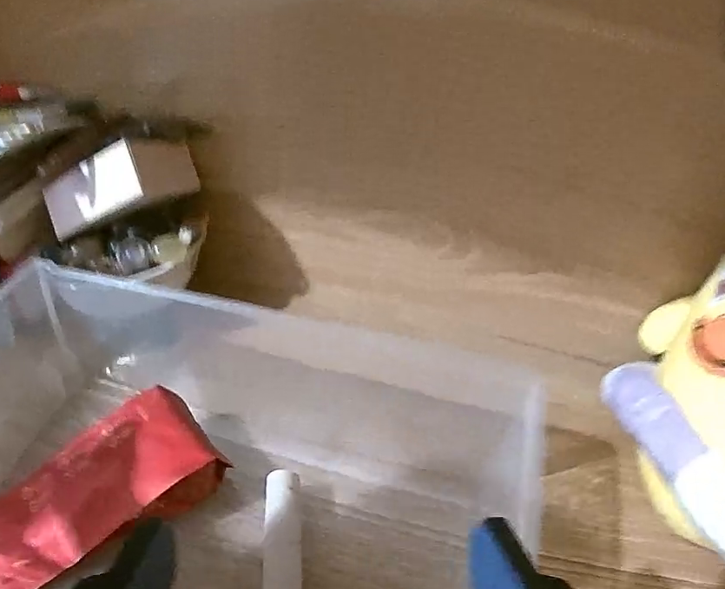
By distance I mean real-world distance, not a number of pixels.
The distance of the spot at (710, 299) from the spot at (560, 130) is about 11.9 centimeters.
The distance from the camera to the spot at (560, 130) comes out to 27.5 centimeters.
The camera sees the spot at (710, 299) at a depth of 22.4 centimeters.
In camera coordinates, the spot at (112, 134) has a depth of 28.6 centimeters.
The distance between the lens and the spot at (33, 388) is 25.0 centimeters.
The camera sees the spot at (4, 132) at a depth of 25.1 centimeters.
